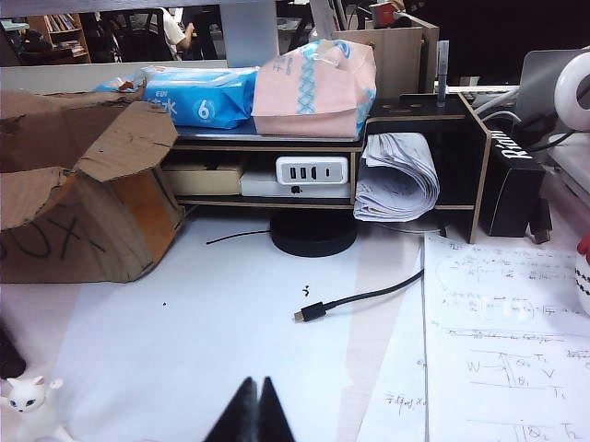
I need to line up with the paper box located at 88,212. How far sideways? That's 173 millimeters to the left.
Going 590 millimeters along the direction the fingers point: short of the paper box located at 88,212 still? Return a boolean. false
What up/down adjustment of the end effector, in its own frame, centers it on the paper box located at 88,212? It's 97 millimeters down.
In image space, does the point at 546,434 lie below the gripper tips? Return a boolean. True.
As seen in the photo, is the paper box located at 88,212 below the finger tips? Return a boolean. False.
